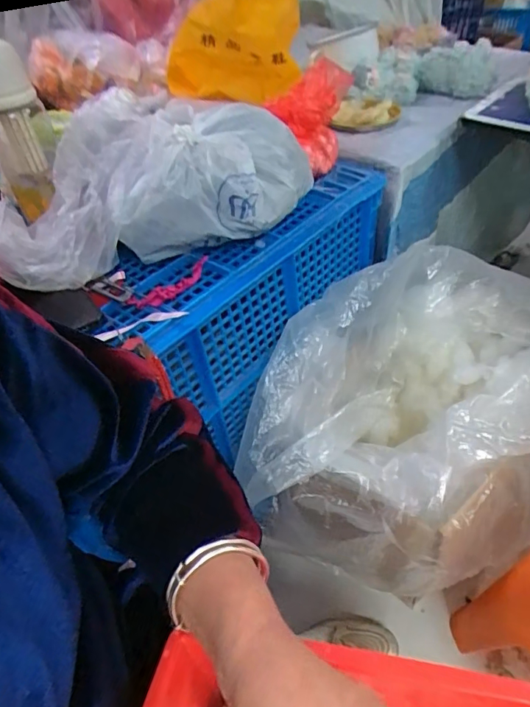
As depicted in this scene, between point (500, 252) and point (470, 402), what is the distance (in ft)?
3.014

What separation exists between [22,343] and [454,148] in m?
0.757

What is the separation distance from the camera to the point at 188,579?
0.274 meters

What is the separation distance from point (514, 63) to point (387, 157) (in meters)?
0.357

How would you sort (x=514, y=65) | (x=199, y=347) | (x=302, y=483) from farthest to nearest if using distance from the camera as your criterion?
(x=514, y=65), (x=302, y=483), (x=199, y=347)

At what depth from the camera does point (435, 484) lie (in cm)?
54.1

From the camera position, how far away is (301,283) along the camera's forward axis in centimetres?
65.8

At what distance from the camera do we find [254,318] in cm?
60.3

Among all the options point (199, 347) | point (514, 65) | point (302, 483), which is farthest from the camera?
point (514, 65)

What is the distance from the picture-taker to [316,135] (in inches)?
26.05

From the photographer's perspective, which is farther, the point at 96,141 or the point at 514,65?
the point at 514,65

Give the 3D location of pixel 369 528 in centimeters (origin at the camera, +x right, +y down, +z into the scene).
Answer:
(12.6, 21.2, 55.8)

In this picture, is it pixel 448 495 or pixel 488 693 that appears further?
pixel 448 495

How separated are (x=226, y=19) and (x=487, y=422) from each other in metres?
0.669

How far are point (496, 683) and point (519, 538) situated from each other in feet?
1.377

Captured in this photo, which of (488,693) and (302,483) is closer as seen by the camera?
(488,693)

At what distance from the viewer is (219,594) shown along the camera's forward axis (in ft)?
0.840

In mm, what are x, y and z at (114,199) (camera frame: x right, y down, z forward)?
(-161, -165, 524)

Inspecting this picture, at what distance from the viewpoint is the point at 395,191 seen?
69.3 centimetres

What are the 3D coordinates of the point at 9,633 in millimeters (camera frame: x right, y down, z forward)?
(-130, 143, 238)

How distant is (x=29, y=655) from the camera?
24.9 centimetres

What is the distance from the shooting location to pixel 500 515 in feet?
1.997

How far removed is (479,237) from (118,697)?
1226 millimetres
